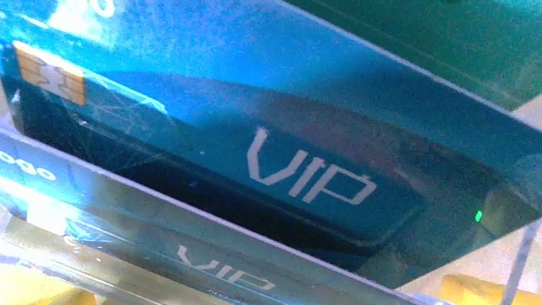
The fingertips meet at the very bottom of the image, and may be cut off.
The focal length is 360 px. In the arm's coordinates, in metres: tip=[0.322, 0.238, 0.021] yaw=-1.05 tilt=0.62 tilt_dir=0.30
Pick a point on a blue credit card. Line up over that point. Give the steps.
Blue credit card: at (183, 243)
Going straight down, the gripper lands at: (269, 299)
Error right in the image ≈ -0.021 m
Error up in the image ≈ 0.016 m
Image right, in the arm's axes = (cos(yaw), sin(yaw)) = (cos(-1.05), sin(-1.05)) = (0.498, -0.867)
Image up, in the arm's axes = (-sin(yaw), cos(yaw)) = (0.867, 0.498)
Move = error right × image right + error up × image up = -0.021 × (0.498, -0.867) + 0.016 × (0.867, 0.498) = (0.003, 0.026) m
New position = tip + move = (0.322, 0.238) + (0.003, 0.026) = (0.325, 0.264) m
Length of the move = √(0.003² + 0.026²) = 0.026 m
Lined up to begin with (within 0.02 m)? 0.026 ≥ 0.02, so no
